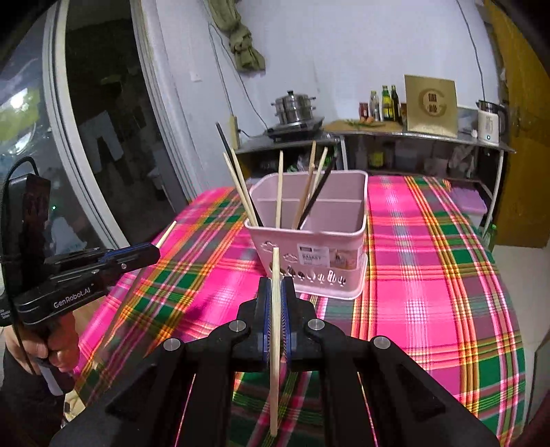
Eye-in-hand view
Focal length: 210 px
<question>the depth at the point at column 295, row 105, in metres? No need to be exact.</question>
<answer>The camera is 1.15 m from the point at column 295, row 105.</answer>
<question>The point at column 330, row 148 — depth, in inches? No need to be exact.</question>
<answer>44 in or so.</answer>
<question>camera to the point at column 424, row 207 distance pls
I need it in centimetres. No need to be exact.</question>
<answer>Close to 37 cm.</answer>
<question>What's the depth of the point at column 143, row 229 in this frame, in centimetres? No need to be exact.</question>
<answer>Around 230 cm.</answer>
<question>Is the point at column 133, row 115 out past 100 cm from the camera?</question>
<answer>Yes.</answer>
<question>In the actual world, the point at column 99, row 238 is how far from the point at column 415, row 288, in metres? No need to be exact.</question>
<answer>Roughly 1.20 m in a straight line.</answer>
